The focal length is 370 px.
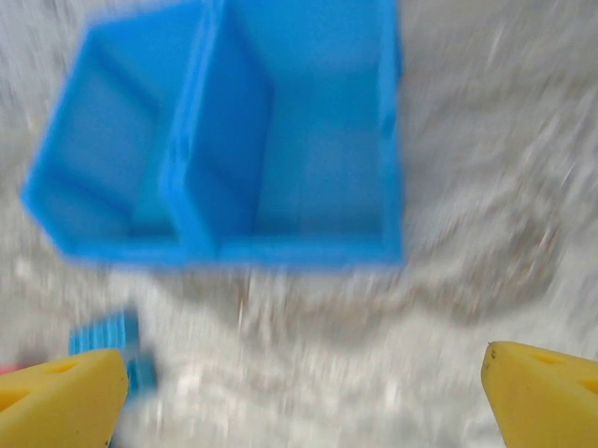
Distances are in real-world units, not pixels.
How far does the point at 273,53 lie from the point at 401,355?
1.005 feet

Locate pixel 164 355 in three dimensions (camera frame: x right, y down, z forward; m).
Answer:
(-0.123, 0.119, 0.331)

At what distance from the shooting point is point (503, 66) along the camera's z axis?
0.33 metres

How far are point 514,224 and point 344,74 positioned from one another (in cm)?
21.9

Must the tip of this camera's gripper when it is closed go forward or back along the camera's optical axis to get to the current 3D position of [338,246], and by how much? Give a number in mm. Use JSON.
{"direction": "forward", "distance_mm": 161}

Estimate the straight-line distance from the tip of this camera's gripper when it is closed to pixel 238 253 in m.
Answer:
0.19

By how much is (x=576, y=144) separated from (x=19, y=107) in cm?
70.5

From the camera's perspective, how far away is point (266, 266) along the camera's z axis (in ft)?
1.08

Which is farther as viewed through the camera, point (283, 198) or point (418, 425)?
point (283, 198)

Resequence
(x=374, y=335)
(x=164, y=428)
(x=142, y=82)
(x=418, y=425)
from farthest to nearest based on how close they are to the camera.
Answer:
(x=142, y=82) > (x=164, y=428) > (x=374, y=335) > (x=418, y=425)

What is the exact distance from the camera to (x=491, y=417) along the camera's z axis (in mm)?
239

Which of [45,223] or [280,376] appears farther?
[45,223]

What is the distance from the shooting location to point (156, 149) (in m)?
0.43

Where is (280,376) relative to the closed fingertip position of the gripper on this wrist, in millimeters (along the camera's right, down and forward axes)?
(-17, 87, 198)

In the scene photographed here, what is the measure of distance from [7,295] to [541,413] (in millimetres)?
526

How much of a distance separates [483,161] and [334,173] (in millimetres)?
126

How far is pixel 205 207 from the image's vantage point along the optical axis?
0.27 m

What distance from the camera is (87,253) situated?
1.081 feet

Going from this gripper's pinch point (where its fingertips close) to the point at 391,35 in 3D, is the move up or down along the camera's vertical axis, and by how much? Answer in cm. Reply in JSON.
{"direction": "up", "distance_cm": 16.1}

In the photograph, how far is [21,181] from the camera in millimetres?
493

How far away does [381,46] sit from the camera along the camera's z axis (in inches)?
9.36

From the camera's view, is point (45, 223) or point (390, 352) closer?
point (390, 352)

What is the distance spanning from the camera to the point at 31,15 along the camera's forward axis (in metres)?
0.44

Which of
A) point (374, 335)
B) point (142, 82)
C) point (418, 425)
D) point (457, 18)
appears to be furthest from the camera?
point (142, 82)

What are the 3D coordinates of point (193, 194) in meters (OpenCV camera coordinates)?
(-0.076, -0.021, 0.262)

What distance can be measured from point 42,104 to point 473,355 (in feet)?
2.13

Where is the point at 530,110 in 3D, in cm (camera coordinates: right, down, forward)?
(19.5, -9.7, 30.6)
